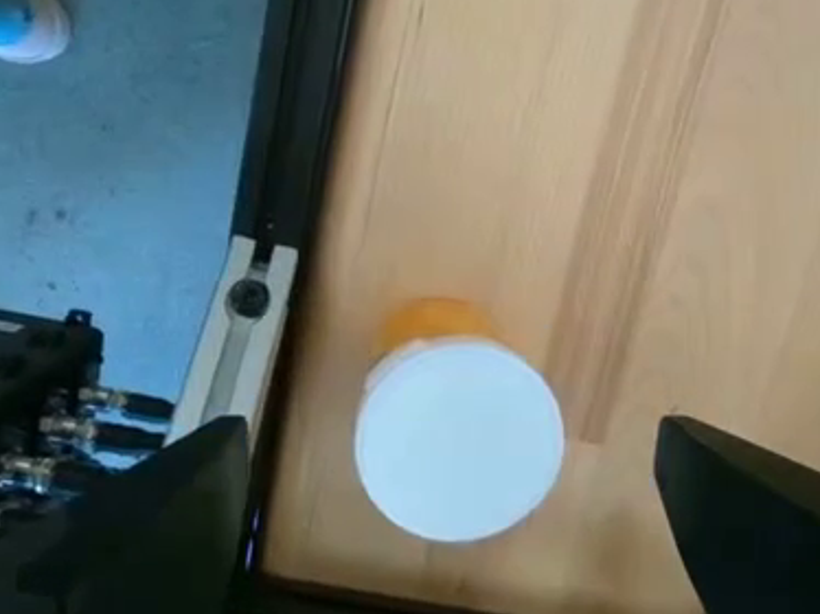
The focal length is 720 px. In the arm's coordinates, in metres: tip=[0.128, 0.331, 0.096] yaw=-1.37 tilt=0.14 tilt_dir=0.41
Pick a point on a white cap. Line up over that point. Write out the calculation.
White cap: pixel (459, 426)
Going straight down, the gripper lands at: (459, 371)
Gap right in the image ≈ 0.000 m
Gap up in the image ≈ -0.011 m
Image right, in the arm's axes = (cos(yaw), sin(yaw)) = (cos(-1.37), sin(-1.37)) = (0.199, -0.980)
Image up, in the arm's axes = (-sin(yaw), cos(yaw)) = (0.980, 0.199)
Move = gap right * image right + gap up * image up = 0.000 * (0.199, -0.980) + (-0.011) * (0.980, 0.199) = (-0.011, -0.002) m
Goal = tip + move = (0.128, 0.331) + (-0.011, -0.002) = (0.117, 0.329) m
Distance to move = sqrt((-0.011)^2 + (-0.002)^2) = 0.011 m
Lined up before moving (within 0.02 m)? 0.011 < 0.02, so yes
